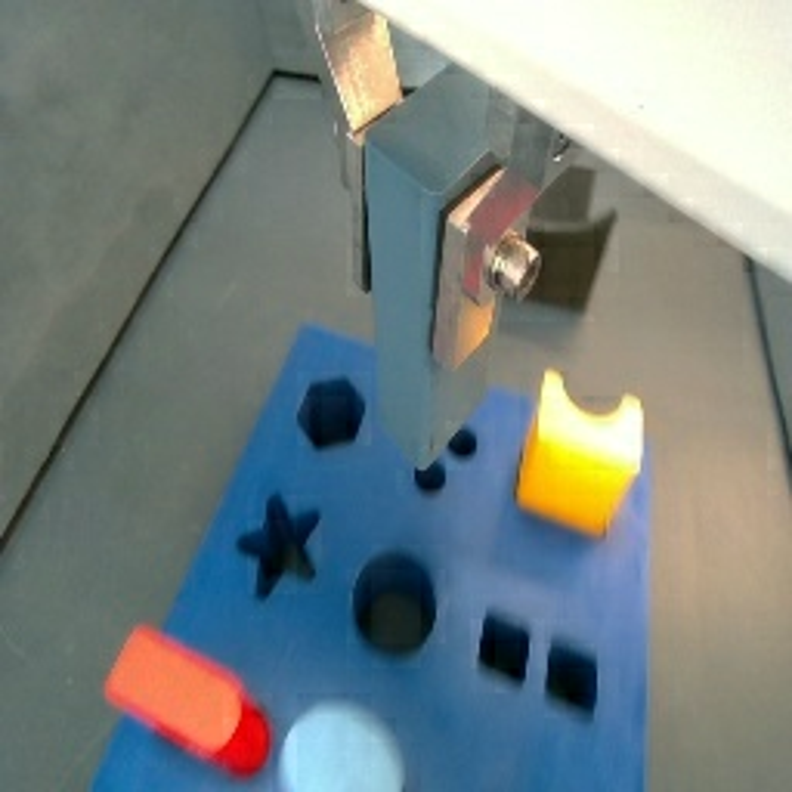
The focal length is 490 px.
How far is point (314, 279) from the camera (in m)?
0.426
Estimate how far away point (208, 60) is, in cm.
50.8
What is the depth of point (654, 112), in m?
0.066
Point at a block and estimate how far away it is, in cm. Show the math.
Position in the image: (180, 694)
Edges: (119, 661), (267, 744)
Size in the image = sqrt((267 - 119)**2 + (744 - 661)**2) = 170 px
Physical size ~ 6.6 cm
Depth = focal length * physical size / size in the image = 490 * 6.6 / 170 = 19.0 cm
